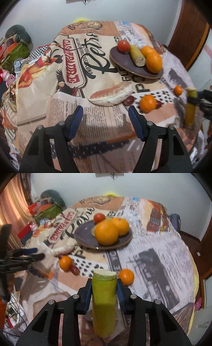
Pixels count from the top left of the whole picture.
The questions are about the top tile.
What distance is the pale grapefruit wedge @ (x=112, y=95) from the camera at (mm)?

155 mm

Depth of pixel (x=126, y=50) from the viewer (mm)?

265 mm

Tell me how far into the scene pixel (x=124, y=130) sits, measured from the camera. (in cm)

13.5 cm

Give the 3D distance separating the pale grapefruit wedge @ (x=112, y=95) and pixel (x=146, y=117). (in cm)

9.2 cm

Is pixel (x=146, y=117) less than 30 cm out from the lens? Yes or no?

yes

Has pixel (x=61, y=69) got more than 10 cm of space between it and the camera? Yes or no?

yes

